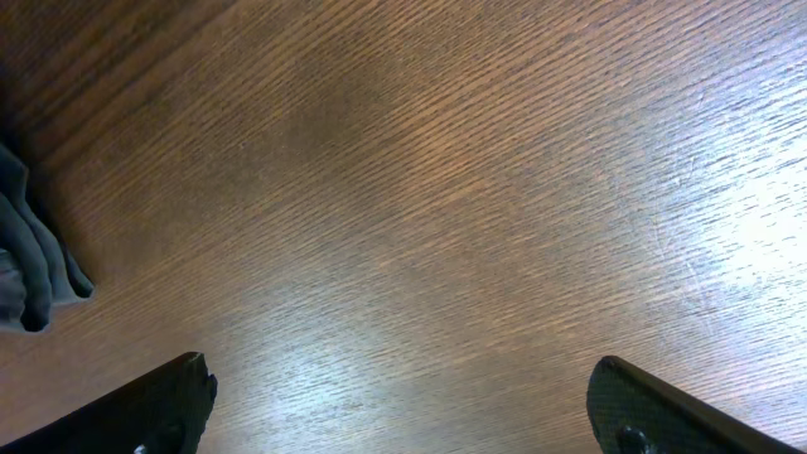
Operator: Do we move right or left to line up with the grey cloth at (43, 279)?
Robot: left
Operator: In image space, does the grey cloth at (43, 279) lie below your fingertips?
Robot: no
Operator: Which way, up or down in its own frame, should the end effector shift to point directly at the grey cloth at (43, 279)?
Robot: down
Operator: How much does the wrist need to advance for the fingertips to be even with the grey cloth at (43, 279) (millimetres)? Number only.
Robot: 119
